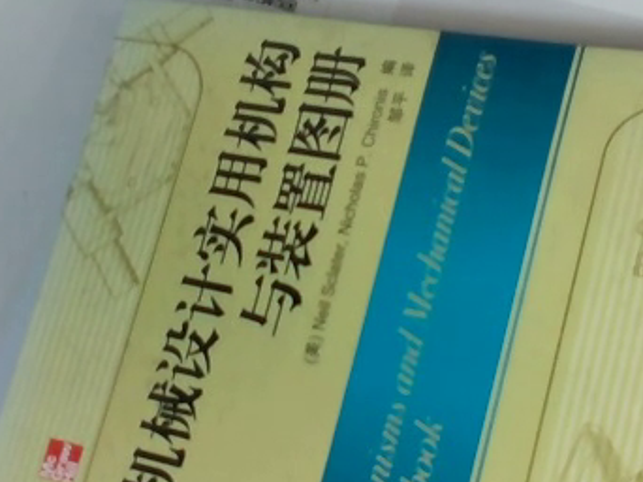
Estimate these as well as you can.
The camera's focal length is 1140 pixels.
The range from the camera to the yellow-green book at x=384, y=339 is 33.4 cm.
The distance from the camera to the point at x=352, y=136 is 35.9 cm.
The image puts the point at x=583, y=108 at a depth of 33.8 cm.
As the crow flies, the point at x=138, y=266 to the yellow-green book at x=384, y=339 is 8.6 cm.
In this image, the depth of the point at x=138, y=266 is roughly 36.5 cm.
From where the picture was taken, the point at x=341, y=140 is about 35.9 cm away.
